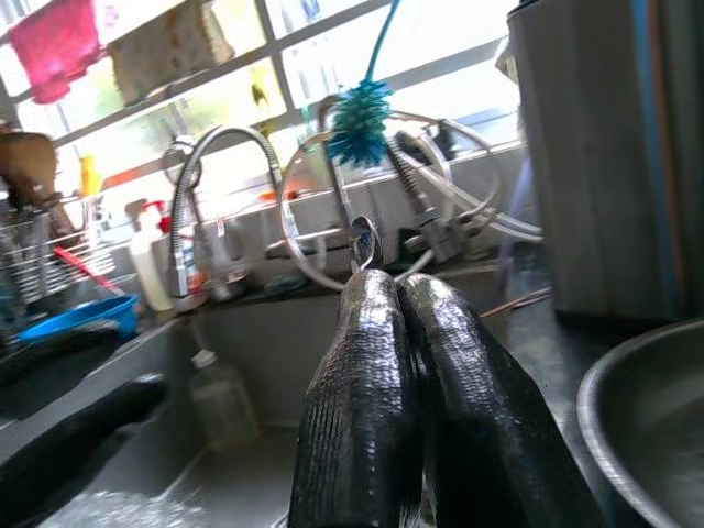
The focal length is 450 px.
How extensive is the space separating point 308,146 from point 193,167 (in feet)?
0.518

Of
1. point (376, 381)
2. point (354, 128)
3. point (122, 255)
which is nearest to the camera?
point (376, 381)

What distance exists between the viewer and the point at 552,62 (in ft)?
0.918

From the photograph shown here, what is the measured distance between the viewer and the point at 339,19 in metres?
0.614

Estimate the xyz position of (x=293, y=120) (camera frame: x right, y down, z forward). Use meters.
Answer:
(-0.089, -0.208, 0.681)

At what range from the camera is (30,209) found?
2.441 feet

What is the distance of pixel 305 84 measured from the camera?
664 millimetres

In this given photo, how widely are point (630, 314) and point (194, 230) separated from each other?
666mm

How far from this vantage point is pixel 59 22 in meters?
0.765

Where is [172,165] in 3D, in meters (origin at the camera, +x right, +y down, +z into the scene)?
(-0.314, -0.157, 0.771)

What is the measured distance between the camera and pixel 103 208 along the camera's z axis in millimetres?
853

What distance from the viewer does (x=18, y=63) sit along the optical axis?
0.825 meters

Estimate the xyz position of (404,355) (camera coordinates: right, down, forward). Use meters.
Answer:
(0.008, 0.015, 0.067)

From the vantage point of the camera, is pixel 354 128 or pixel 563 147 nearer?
pixel 563 147

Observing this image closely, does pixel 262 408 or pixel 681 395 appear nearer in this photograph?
pixel 681 395

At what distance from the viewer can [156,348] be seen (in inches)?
27.00

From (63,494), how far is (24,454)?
2.1 cm

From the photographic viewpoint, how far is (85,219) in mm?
815

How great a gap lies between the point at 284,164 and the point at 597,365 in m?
0.555

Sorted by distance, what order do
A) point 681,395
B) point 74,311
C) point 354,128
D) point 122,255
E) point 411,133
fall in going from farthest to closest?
point 122,255 → point 74,311 → point 411,133 → point 354,128 → point 681,395

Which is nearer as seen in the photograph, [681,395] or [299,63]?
[681,395]

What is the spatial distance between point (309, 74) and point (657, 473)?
63.1cm

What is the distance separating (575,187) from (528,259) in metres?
0.207
